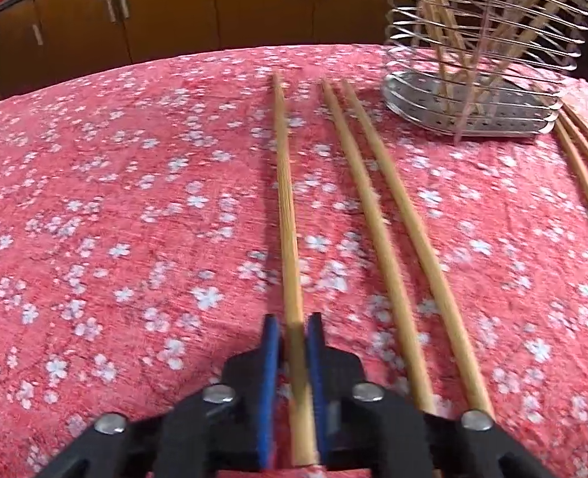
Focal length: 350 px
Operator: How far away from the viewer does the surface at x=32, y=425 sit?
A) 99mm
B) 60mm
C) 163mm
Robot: A) 99mm
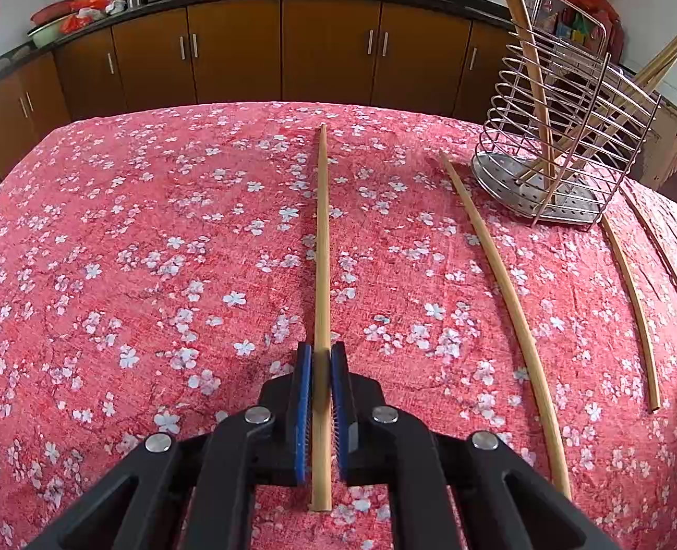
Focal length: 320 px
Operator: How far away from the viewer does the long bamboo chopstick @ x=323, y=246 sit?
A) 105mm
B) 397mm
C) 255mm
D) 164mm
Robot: D) 164mm
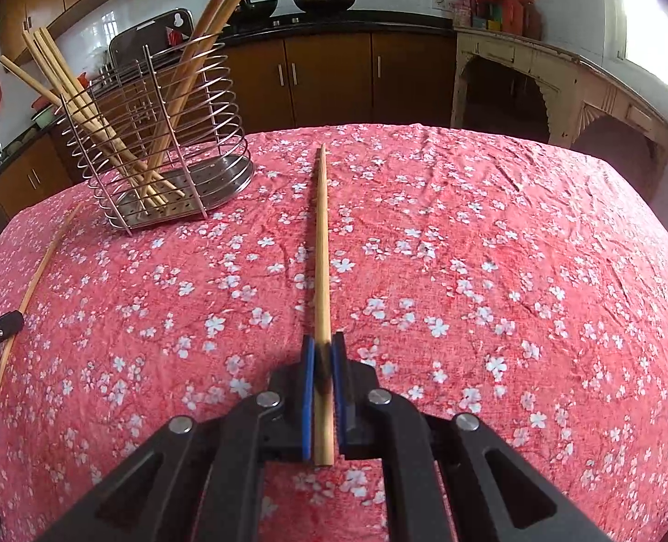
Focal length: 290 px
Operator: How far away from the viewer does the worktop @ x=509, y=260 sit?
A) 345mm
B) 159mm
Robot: B) 159mm
